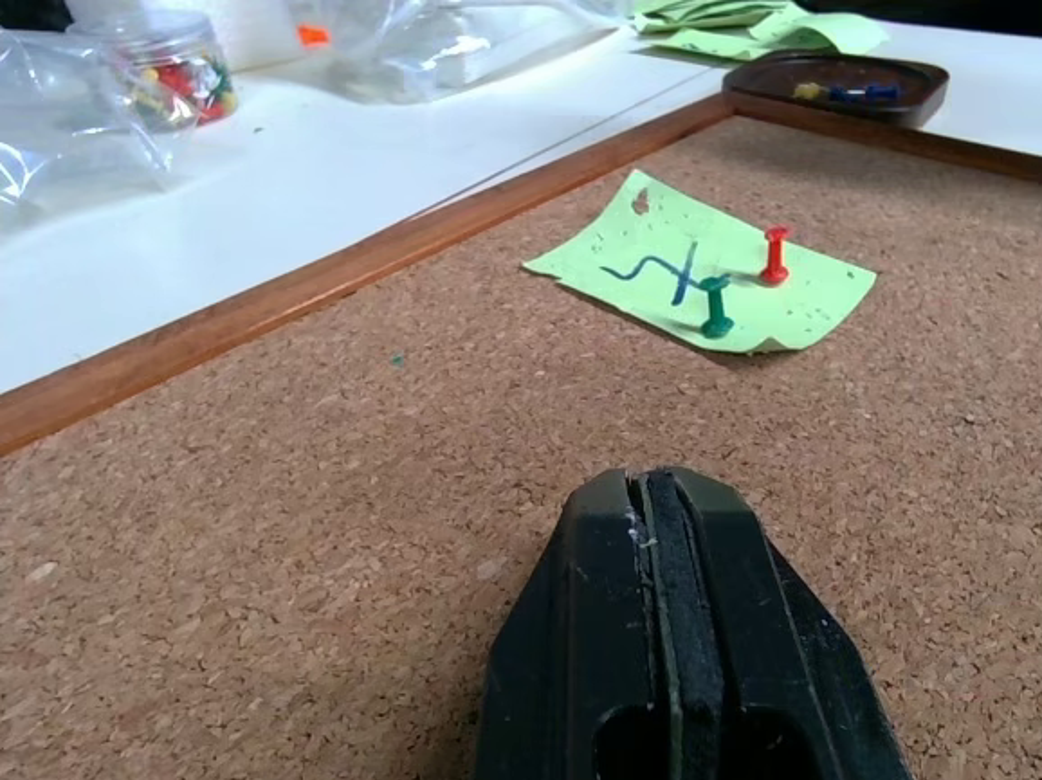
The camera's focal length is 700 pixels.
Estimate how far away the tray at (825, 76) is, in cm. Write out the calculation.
Real span ≈ 9.6 cm
Endpoints: (752, 61), (944, 102)
Span in pixels = √((944 − 752)² + (102 − 61)²) = 196 px
Distance from the camera = focal length × real span / span in pixels = 700 × 9.6 / 196 = 34.3 cm
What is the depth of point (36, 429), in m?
0.140
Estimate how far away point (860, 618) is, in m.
0.105
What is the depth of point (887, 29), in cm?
45.7
